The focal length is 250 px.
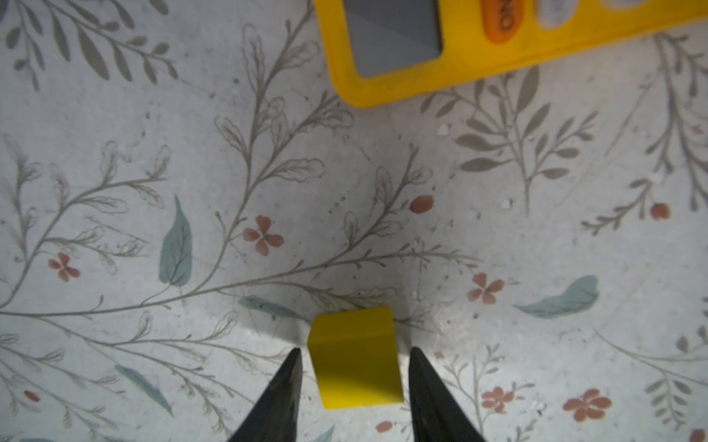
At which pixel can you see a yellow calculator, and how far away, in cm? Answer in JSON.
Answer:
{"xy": [420, 76], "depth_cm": 6.0}

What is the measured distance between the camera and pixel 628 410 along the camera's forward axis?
0.332ft

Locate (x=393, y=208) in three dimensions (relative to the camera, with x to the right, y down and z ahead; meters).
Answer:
(0.013, -0.004, 0.086)

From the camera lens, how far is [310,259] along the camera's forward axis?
0.093 meters

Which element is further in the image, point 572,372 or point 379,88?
point 572,372

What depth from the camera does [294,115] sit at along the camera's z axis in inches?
3.15

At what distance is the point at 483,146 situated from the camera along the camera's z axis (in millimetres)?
78

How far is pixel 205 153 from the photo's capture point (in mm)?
85

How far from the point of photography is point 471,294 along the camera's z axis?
0.093 m

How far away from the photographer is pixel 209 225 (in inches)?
3.64

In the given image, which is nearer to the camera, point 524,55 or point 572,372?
point 524,55

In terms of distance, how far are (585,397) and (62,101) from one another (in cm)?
22.1

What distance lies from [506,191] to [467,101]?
30mm

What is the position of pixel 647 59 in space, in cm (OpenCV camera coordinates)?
(8.2, -4.2, 6.9)

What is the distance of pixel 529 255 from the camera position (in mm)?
87

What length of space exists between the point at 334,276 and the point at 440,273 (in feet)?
0.128

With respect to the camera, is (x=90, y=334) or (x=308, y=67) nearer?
(x=308, y=67)

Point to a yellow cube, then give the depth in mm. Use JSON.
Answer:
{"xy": [354, 358], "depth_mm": 86}
